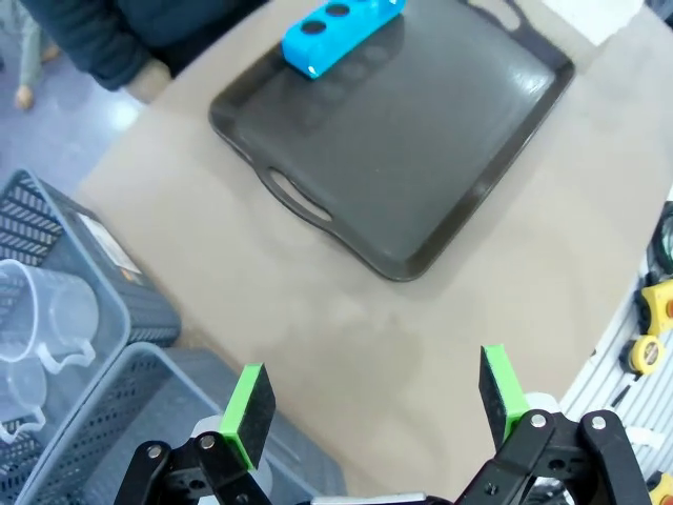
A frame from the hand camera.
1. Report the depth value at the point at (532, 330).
0.371 m
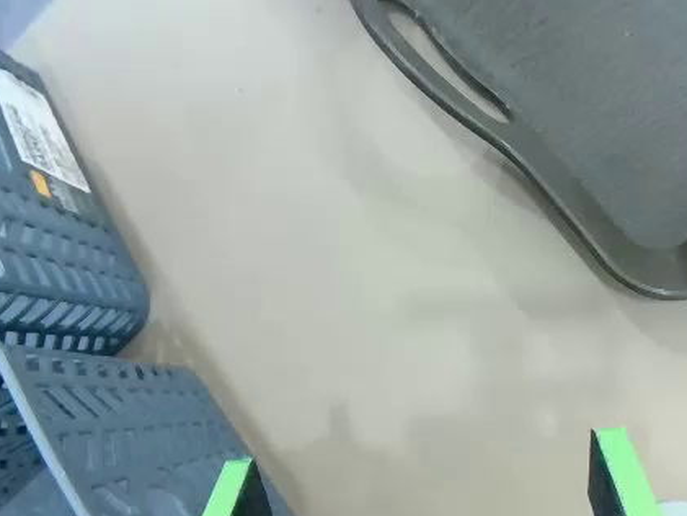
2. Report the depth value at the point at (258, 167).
0.279 m
